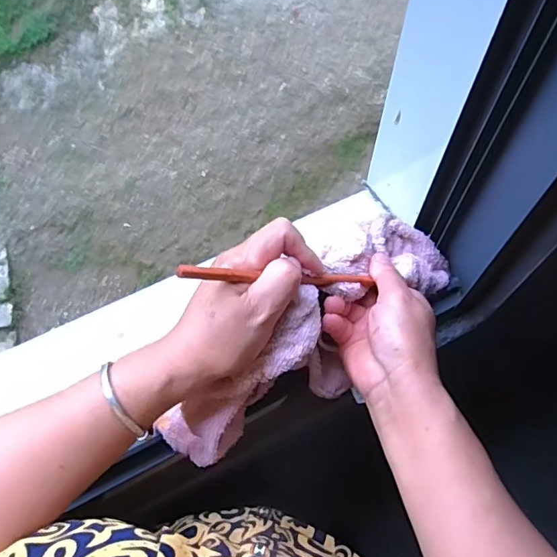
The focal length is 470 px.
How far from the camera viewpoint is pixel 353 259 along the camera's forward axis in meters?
0.362

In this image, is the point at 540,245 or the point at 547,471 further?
the point at 547,471

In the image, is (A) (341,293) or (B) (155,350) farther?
(A) (341,293)

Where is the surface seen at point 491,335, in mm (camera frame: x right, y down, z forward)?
(693, 185, 1530)

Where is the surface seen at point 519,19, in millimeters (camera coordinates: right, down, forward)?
(123, -131, 238)

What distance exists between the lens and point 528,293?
1.480 meters

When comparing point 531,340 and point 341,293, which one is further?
point 531,340

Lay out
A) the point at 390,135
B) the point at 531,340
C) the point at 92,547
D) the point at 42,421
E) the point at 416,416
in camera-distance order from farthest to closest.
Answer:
1. the point at 531,340
2. the point at 390,135
3. the point at 416,416
4. the point at 42,421
5. the point at 92,547

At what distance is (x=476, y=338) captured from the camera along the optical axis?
5.069 ft

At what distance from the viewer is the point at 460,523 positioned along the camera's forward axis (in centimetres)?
27.3

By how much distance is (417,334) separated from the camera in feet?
1.027

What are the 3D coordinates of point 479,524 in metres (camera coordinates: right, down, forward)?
(0.115, 0.141, 0.270)

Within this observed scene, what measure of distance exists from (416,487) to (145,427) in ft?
0.569

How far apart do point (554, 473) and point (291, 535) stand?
1.249 m

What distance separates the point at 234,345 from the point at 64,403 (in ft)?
0.347

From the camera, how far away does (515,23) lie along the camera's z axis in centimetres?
24.1

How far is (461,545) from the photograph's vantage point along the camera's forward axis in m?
0.271

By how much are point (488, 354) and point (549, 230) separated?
4.458 feet

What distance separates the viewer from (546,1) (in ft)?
0.740

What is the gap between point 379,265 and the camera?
36.1 cm

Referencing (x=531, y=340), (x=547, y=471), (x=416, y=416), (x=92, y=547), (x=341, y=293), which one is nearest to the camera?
(x=92, y=547)

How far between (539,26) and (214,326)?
233mm

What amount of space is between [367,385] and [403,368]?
31 millimetres
